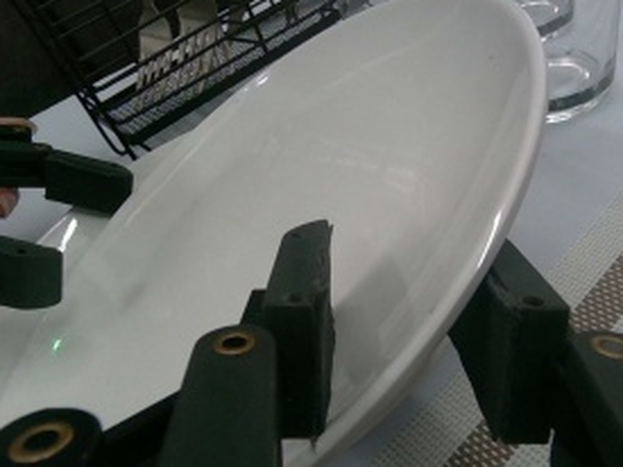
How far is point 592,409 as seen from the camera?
0.059 m

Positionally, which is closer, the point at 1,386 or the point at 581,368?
the point at 581,368

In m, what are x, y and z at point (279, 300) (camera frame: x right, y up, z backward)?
(-0.004, -0.010, -0.073)

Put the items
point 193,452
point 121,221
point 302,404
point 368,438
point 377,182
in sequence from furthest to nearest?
1. point 121,221
2. point 377,182
3. point 368,438
4. point 302,404
5. point 193,452

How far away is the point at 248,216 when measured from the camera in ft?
0.670

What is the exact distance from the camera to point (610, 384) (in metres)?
0.059

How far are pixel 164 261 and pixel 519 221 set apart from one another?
0.144 meters

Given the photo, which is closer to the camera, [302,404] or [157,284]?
[302,404]

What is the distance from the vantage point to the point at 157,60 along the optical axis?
1.013 ft

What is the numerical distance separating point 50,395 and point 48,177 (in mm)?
106

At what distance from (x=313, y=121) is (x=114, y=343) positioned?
0.380 ft

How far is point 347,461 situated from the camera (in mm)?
136

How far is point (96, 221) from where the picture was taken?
243 mm

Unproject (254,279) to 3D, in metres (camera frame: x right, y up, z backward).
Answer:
(-0.020, -0.017, -0.183)

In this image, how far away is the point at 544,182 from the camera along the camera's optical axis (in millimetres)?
186

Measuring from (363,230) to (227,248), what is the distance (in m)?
0.064

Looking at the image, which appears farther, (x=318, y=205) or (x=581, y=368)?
(x=318, y=205)

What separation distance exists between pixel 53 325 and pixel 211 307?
6.9 cm

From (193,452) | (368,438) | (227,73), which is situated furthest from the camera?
(227,73)

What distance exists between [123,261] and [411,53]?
146 mm

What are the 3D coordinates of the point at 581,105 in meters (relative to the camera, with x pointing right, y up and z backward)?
(0.116, 0.055, -0.203)

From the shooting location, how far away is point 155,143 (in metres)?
0.290

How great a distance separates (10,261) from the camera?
172mm
